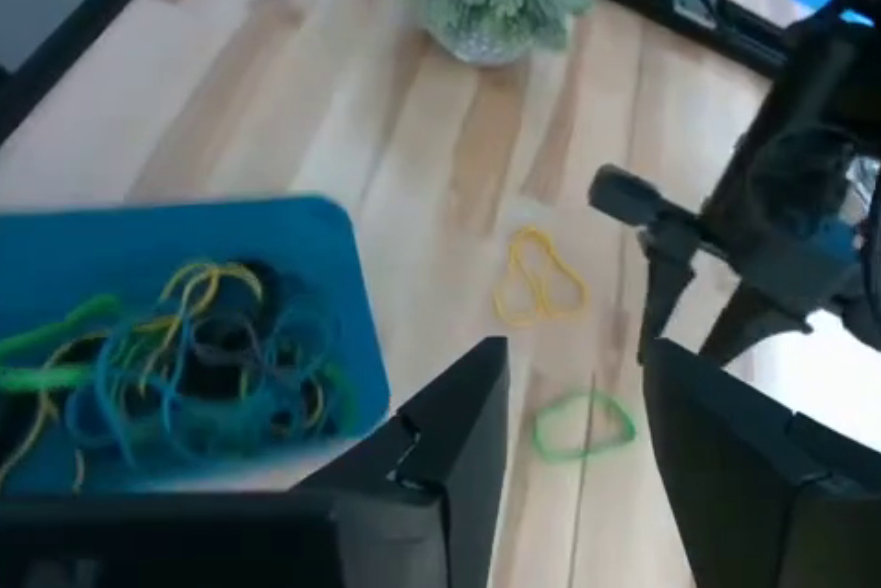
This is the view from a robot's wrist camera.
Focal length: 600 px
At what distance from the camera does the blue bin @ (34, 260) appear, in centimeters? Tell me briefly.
Approximately 27.1cm.
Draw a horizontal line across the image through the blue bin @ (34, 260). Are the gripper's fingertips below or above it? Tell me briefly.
In the image, the gripper's fingertips are below the blue bin @ (34, 260).
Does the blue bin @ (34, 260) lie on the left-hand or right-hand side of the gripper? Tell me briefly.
The blue bin @ (34, 260)? left.
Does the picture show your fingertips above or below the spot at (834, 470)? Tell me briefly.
In the picture, the fingertips are above the spot at (834, 470).
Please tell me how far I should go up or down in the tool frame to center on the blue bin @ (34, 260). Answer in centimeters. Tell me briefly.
Move the gripper 3.6cm down.
